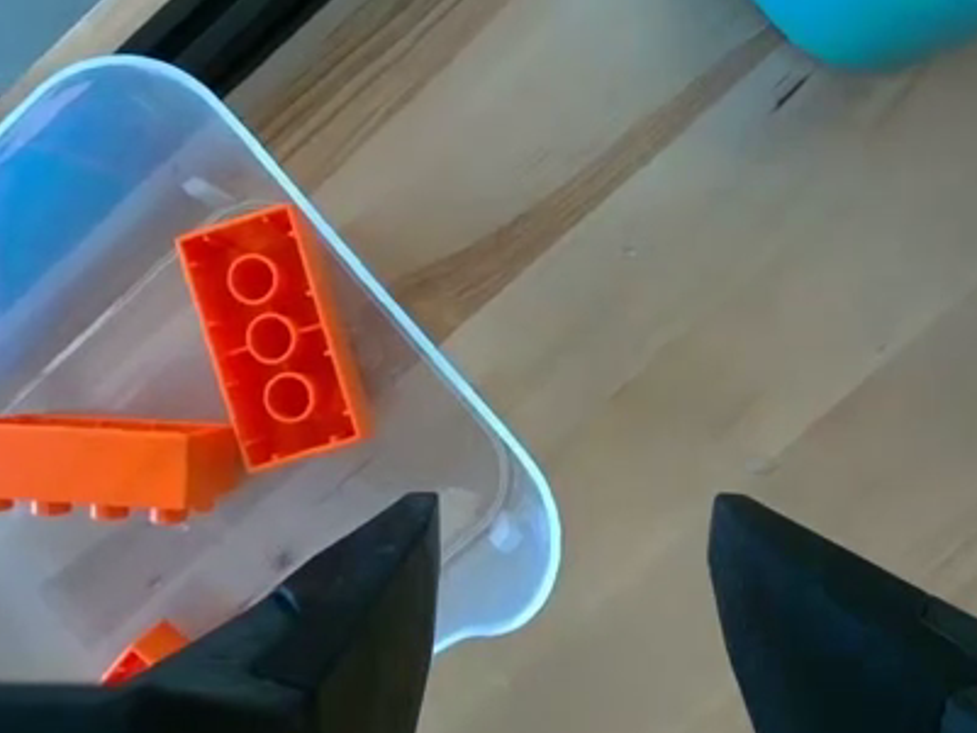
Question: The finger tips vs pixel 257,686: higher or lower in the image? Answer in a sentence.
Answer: The finger tips are higher in the image.

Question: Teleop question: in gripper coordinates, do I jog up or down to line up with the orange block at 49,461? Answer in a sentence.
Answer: To aim directly at the orange block at 49,461, the end effector must shift, in its own frame, down.

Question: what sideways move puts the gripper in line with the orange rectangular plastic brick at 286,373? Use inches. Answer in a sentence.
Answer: For the fingers to line up with the orange rectangular plastic brick at 286,373, the hand should shift 2.8 in left.

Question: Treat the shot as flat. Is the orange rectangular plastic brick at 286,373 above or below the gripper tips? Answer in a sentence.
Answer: In the shot, the orange rectangular plastic brick at 286,373 is above the gripper tips.

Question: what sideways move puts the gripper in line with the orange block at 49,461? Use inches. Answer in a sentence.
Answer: For the fingers to line up with the orange block at 49,461, the hand should shift 5.0 in left.

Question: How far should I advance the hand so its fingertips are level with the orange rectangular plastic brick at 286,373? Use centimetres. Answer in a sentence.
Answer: The forward offset of the orange rectangular plastic brick at 286,373 from the gripper's fingertips along the gripper's pointing direction is 9.7 cm.

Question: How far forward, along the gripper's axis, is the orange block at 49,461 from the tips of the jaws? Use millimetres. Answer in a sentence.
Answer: In the gripper's forward direction, the gap from the tips to the orange block at 49,461 measures 83 mm.

